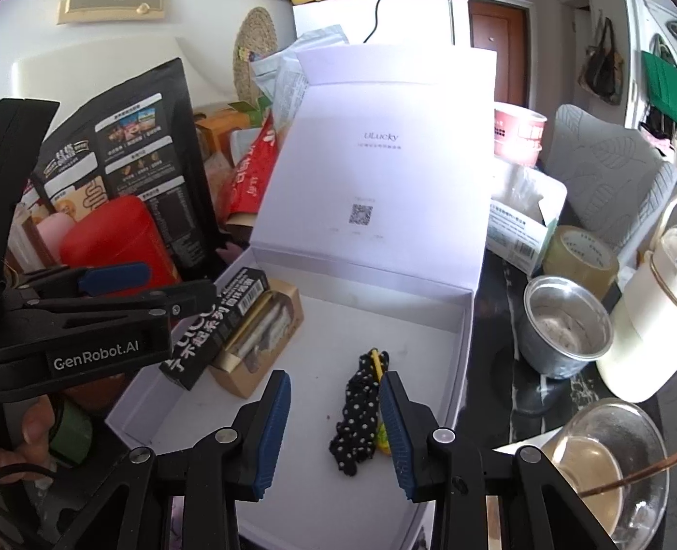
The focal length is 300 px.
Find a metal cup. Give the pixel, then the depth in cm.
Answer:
(566, 326), 23.6 cm

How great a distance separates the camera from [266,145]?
33.3cm

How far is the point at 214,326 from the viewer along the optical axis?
0.204 metres

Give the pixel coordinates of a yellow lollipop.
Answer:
(379, 434)

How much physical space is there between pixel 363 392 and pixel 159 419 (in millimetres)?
181

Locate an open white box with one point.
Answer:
(461,357)

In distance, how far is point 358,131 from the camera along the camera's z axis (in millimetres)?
286

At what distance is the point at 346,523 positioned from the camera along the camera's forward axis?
0.147 m

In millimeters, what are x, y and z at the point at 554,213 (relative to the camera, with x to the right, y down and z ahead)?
(249, -77, 273)

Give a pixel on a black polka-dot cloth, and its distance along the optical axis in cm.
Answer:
(358,411), 18.9 cm

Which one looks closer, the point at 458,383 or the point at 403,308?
the point at 458,383

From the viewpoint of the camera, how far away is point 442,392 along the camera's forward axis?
0.215 metres

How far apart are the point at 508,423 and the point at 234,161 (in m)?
0.500

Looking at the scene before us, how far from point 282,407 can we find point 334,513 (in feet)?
0.424

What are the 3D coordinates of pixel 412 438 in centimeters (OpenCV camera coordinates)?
(2.1, 4.6, 7.3)

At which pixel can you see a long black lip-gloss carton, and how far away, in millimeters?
(216, 331), 205 millimeters

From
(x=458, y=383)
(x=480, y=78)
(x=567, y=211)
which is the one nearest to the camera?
(x=458, y=383)

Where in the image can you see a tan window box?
[258,338]

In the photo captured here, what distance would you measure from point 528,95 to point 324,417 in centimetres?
383.0

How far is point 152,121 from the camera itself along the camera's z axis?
0.244 meters

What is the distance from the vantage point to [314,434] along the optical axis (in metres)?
0.200

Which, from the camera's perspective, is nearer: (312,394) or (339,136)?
(312,394)

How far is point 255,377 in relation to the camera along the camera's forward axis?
0.754 ft
